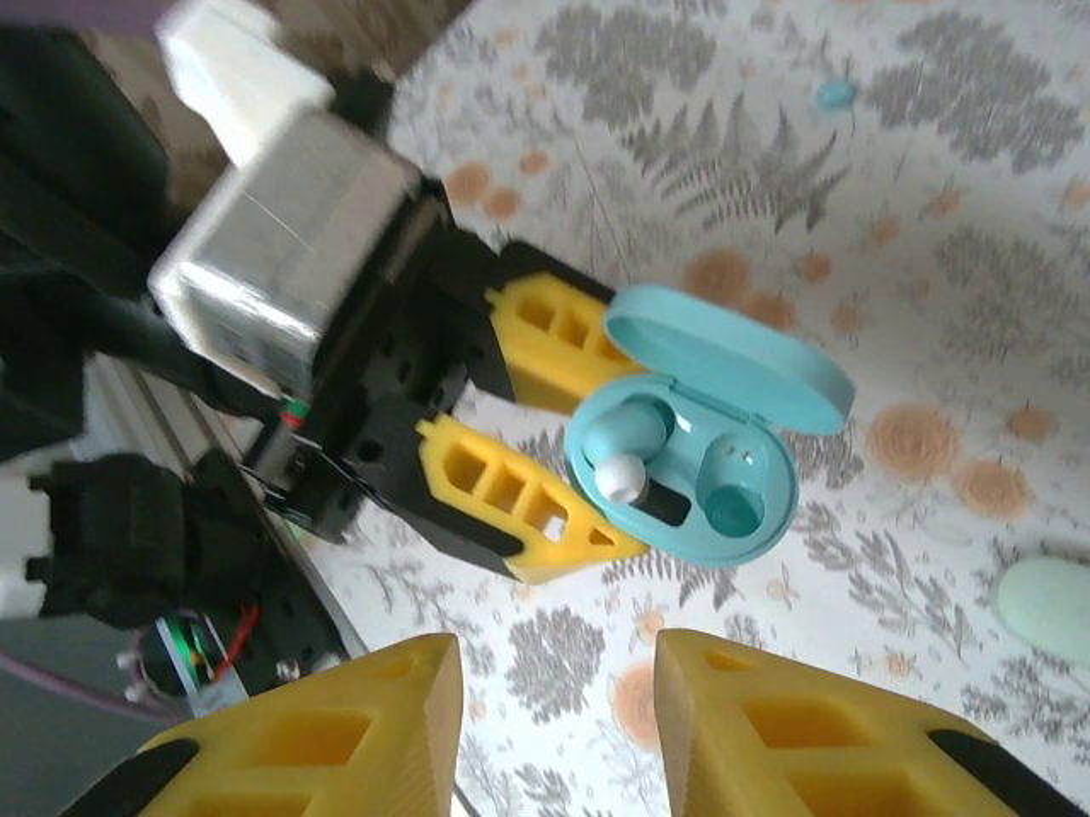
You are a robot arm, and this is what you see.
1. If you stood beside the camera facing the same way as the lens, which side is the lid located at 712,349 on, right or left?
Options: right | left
right
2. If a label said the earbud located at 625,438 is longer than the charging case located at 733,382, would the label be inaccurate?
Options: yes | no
yes
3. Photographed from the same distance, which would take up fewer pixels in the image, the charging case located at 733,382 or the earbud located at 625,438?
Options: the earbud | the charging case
the earbud
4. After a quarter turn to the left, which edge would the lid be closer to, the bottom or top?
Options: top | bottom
top
